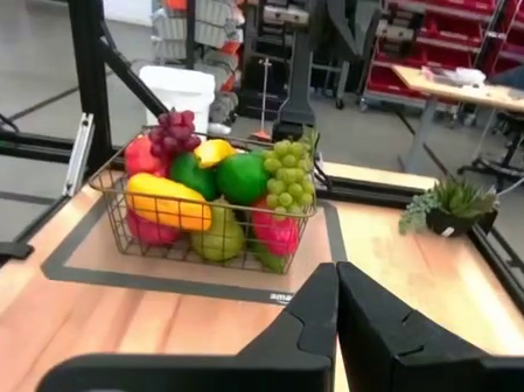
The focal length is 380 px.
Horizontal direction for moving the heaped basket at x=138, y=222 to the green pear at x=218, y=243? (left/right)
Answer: Right.
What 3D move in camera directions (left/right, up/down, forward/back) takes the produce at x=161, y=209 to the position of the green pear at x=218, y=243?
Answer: 6.2 centimeters to the right, then 4.6 centimeters down, then 4.4 centimeters forward.
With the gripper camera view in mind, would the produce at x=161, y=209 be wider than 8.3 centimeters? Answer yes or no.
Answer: No.
